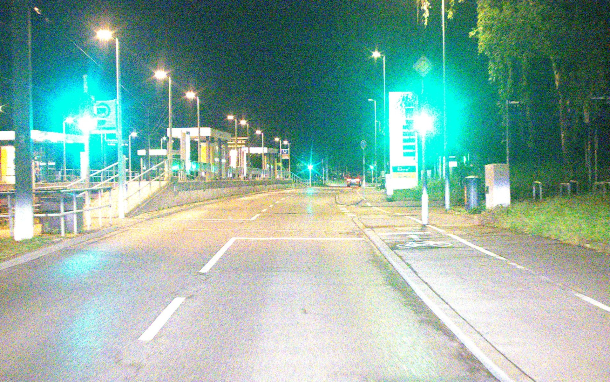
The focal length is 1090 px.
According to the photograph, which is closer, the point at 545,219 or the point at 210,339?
the point at 210,339

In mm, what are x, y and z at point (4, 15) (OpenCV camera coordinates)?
(-5469, -3118, 19966)

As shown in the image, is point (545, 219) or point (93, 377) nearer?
point (93, 377)

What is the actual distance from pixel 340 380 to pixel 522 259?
342 inches

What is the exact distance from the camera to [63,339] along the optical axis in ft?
30.0

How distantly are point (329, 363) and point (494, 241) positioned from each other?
38.2 ft

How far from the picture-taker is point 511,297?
11734mm

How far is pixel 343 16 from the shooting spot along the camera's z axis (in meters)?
49.3

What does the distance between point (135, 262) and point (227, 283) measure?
10.6 feet

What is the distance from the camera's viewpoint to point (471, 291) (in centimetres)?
1241

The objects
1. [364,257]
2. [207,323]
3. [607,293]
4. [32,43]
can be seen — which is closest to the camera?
[207,323]

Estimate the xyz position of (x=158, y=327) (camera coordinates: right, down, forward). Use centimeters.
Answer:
(-132, 126, 992)

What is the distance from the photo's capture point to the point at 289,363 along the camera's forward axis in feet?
27.1

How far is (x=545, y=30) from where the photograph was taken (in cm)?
3184

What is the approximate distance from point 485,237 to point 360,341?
11440 mm

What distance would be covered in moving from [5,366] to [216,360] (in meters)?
1.58

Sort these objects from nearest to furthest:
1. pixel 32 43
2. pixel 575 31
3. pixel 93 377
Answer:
1. pixel 93 377
2. pixel 32 43
3. pixel 575 31

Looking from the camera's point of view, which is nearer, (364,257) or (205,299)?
(205,299)

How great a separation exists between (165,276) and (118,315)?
3781mm

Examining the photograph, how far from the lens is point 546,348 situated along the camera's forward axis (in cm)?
854

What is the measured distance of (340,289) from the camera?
43.1ft

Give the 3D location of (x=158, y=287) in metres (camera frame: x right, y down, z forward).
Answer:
(-1.73, 1.20, 13.09)

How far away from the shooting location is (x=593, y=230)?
17.7m
